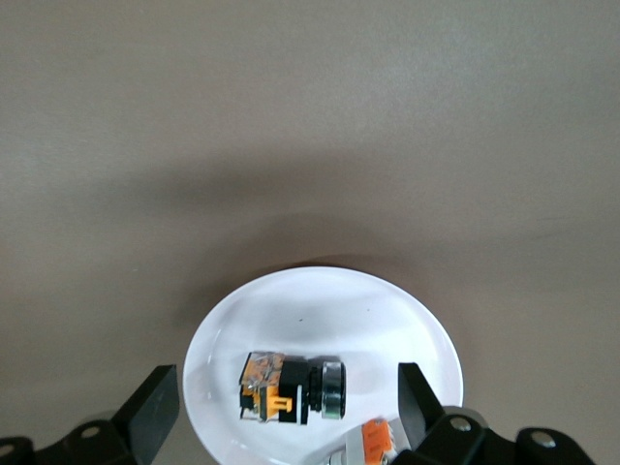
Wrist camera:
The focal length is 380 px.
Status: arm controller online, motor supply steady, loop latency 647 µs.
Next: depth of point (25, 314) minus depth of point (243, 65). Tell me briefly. Point (25, 314) is 2.0 inches farther back.
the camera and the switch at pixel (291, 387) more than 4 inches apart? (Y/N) Y
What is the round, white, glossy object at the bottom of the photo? A plate
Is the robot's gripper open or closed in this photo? The gripper is open.
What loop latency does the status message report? 647 µs
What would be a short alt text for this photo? Gripper over small parts on a white plate
